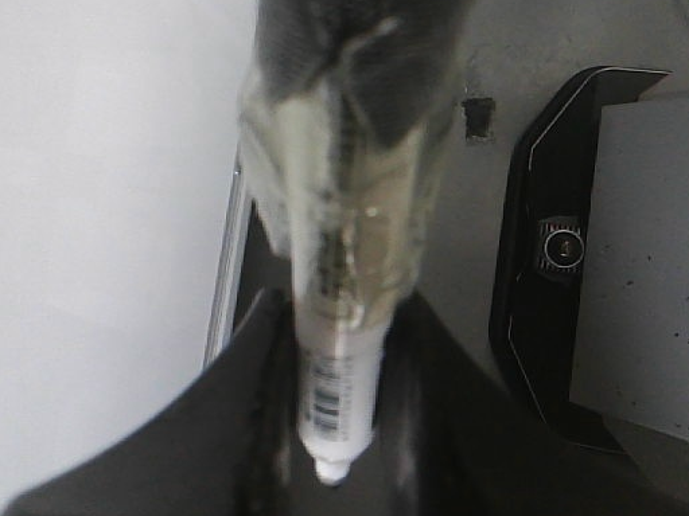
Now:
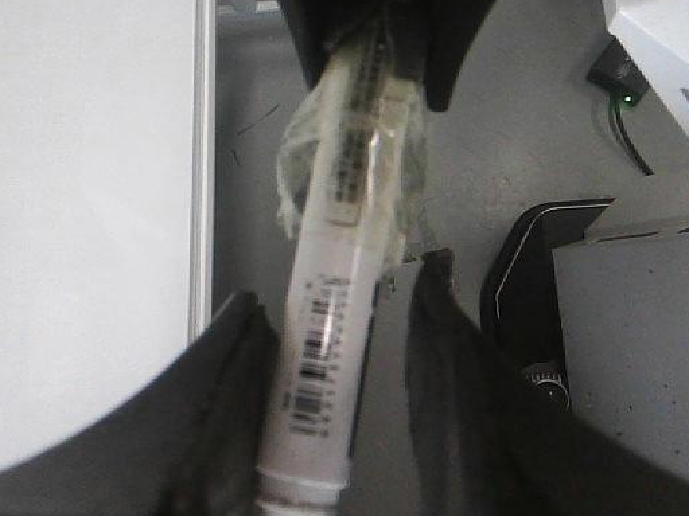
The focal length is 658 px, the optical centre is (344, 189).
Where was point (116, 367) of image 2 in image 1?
[181, 76]
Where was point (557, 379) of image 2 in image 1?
[576, 231]
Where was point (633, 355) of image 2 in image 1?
[665, 208]
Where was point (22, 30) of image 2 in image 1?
out of view
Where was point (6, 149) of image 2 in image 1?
out of view
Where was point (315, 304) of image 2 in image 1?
moved
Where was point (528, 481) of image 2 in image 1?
on the gripper
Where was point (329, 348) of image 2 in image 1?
moved
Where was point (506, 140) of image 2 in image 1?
out of view
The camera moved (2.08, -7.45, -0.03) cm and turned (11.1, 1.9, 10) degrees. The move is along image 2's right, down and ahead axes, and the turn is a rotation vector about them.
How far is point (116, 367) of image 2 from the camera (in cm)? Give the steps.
Match in image 1: (181, 76)
Lens distortion: small
With the camera's turn undone = (181, 76) rotated by (-11.1, -1.9, -10) degrees = (153, 235)
Shift in y = 235 - 367 = -132 px
Pixels from centre = 235 - 189 = 46 px
Depth = (focal length × move down - pixels from centre × move ahead) / shift = (658 × (-7.45) - 46 × (-0.03)) / (-132) = (-4902.1 - (-1.38)) / (-132) = -4900.72 / (-132) = 37.1 cm
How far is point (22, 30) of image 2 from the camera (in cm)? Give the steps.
Match in image 1: out of view, so can't triangulate
Depth ≈ 36.4 cm
